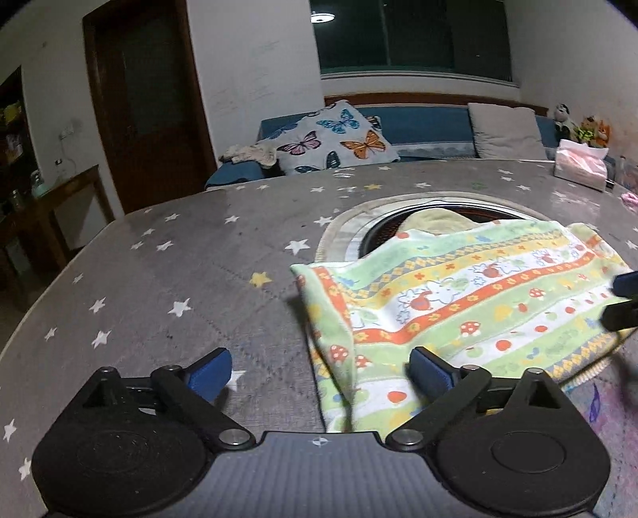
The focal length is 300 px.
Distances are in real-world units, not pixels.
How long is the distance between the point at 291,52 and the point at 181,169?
3.777 feet

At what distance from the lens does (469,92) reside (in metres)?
2.031

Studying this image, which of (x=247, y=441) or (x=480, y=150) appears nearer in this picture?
(x=247, y=441)

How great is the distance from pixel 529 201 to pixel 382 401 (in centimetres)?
38.2

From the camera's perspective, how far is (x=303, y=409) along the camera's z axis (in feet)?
0.499

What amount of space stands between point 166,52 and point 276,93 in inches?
38.58

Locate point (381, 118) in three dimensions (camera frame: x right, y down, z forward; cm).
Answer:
(37.5, -100.2, 162.3)

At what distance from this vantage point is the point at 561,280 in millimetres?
180

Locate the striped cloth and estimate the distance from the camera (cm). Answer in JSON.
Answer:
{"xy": [459, 311], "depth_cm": 17.5}

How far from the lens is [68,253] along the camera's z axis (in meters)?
1.993

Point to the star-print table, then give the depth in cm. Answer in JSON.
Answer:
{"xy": [160, 279], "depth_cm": 28.5}

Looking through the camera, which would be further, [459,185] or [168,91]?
[168,91]

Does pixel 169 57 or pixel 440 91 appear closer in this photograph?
pixel 169 57

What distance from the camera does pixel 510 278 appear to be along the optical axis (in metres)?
0.187

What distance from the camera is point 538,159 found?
1532 mm

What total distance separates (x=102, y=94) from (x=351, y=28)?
2.069 metres

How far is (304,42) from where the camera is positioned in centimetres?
144.1

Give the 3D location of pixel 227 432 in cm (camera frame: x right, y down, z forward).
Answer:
(-2.2, 3.6, 6.0)

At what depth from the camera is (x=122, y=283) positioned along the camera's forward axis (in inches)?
11.46
